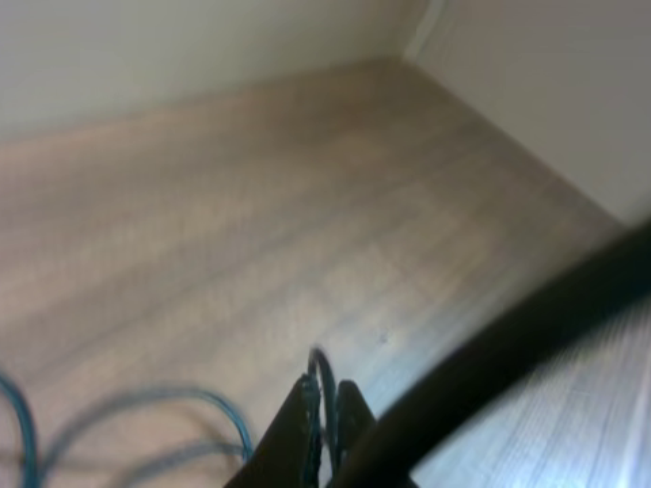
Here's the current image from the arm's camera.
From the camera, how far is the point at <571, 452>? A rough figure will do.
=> ~16in.
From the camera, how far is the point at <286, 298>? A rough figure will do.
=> ~16in.
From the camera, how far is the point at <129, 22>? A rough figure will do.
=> ~17in.
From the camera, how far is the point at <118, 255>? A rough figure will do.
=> ~15in.
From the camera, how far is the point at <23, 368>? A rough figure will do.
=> ~12in.
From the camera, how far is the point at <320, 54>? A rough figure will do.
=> ~27in.
